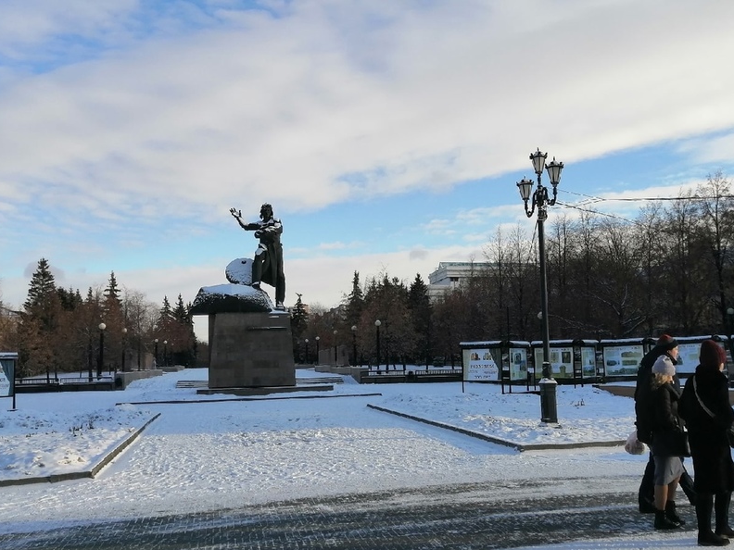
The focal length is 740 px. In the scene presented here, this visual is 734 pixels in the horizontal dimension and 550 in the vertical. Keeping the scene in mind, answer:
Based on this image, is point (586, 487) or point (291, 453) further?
point (291, 453)

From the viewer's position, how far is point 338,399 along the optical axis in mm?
28339

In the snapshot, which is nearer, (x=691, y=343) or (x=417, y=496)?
(x=417, y=496)

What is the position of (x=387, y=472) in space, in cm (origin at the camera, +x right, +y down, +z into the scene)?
(32, 303, 1139)

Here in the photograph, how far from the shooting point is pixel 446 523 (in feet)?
25.4

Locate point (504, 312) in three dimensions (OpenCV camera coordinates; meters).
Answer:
(10.14, 2.77, 54.51)

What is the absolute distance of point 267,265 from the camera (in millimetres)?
31697

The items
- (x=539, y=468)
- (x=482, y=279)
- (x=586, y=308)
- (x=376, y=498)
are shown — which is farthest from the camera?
(x=482, y=279)

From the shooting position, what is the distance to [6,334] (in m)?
77.3

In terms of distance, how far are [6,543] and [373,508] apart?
385 centimetres

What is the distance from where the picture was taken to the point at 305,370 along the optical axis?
232 ft

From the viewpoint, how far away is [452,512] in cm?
831

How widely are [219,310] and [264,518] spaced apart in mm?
22222

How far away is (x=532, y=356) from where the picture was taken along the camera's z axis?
2903 cm

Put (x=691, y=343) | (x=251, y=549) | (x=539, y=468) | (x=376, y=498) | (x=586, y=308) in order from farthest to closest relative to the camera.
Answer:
1. (x=586, y=308)
2. (x=691, y=343)
3. (x=539, y=468)
4. (x=376, y=498)
5. (x=251, y=549)

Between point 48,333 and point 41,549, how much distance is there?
7805cm

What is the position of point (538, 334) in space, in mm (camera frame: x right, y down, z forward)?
(12432, 4326, 53414)

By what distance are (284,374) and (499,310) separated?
1111 inches

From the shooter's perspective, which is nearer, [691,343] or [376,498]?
[376,498]

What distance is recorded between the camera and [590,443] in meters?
13.5

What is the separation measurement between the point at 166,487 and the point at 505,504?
488 cm

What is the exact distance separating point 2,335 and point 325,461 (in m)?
74.4

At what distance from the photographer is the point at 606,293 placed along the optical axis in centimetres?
5101
